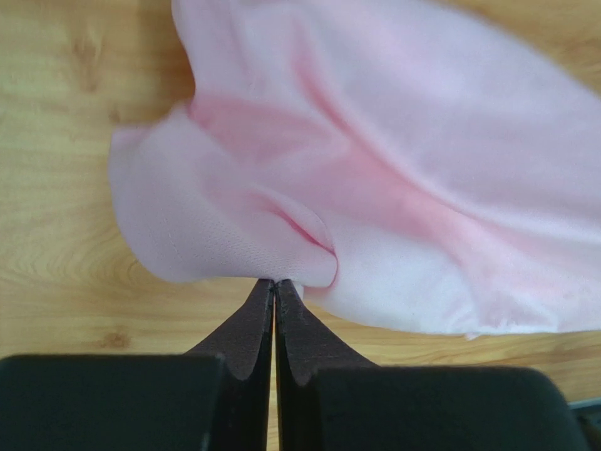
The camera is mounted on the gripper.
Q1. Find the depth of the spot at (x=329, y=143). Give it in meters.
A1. Depth: 0.249 m.

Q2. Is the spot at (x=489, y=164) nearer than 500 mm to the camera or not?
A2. Yes.

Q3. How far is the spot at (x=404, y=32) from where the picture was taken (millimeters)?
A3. Approximately 255 mm.

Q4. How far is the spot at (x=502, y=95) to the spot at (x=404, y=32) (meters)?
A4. It comes to 0.091 m.

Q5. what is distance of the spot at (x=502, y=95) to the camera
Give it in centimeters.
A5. It's 29.4 cm away.

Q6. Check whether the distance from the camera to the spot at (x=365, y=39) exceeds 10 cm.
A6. Yes.

